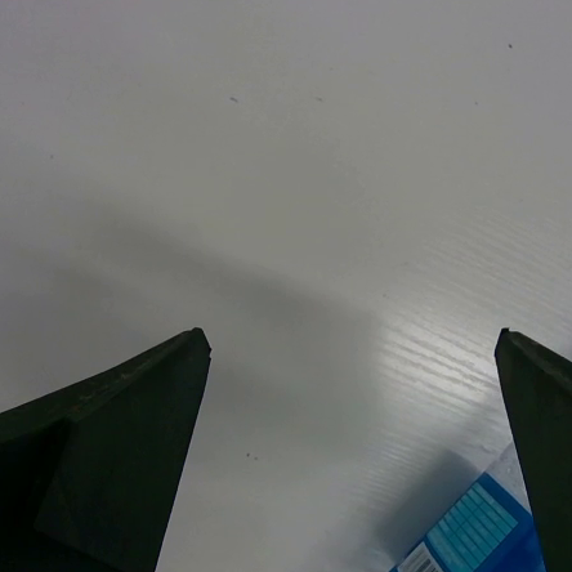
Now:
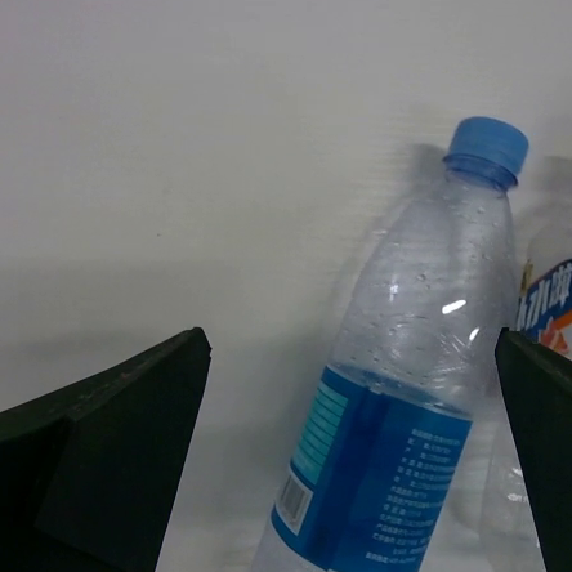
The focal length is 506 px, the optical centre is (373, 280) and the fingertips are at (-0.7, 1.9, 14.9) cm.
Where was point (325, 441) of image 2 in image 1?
[481, 548]
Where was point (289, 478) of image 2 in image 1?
[419, 552]
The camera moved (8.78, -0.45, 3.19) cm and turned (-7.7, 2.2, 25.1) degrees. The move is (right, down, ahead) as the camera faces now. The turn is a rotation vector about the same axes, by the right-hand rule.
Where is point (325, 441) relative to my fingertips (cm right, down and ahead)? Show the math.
In image 1: (481, 548)
Lens distortion: small
Without the rotation = (481, 548) rotated by (7.7, -2.2, -25.1) degrees = (539, 405)
Shift in x = 539 - 325 = 214 px
Pixels from centre = 539 - 373 = 166 px
Depth = (focal length * move right - pixels from centre * move ahead) / shift = (506 * 8.78 - 166 * 3.19) / 214 = (4442.68 - 529.54) / 214 = 3913.14 / 214 = 18.3 cm
Right of the camera = (x - centre x) * depth / focal length = (325 - 373) * 18.3 / 506 = -1.7 cm
Down from the camera = (y - centre y) * depth / focal length = (441 - 280) * 18.3 / 506 = 5.8 cm
Offset = (right, down, depth) - fingertips = (-1.7, 5.8, 18.3) - (-0.7, 1.9, 14.9) = (-1.0, 3.9, 3.4) cm
Between the fingers? no
